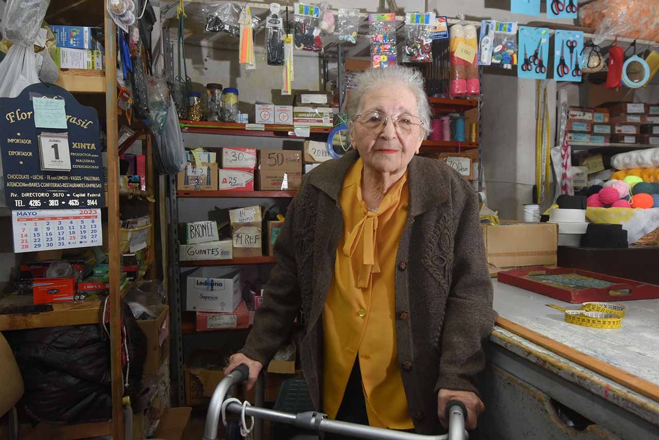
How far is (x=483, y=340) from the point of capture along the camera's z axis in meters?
1.20

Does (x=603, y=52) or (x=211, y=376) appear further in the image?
(x=603, y=52)

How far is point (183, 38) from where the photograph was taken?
2.98 m

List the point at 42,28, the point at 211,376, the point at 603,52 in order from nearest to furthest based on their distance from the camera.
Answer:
the point at 42,28
the point at 211,376
the point at 603,52

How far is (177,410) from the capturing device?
8.15 ft

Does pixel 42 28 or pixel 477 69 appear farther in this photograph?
pixel 477 69

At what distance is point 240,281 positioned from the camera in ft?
10.7

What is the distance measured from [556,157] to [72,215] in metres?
3.63

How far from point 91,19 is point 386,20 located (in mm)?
1710

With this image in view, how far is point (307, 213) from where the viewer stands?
1.39 m

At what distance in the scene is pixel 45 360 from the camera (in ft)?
5.35

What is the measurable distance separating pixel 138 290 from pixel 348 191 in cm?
156

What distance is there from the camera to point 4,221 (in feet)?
7.38

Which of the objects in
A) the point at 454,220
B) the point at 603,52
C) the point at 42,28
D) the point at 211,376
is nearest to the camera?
the point at 454,220

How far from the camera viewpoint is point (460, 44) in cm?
284

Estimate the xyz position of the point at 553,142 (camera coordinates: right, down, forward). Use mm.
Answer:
(1987, -682, 3740)

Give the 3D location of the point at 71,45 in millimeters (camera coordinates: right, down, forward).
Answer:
(-1046, -706, 1710)

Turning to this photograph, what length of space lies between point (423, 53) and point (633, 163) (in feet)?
5.66

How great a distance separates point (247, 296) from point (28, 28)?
7.04 feet

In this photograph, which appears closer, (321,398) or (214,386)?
(321,398)

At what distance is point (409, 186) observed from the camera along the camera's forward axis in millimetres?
1310

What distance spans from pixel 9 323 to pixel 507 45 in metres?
3.15

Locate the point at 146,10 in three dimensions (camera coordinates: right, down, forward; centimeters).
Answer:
(-97, -111, 223)
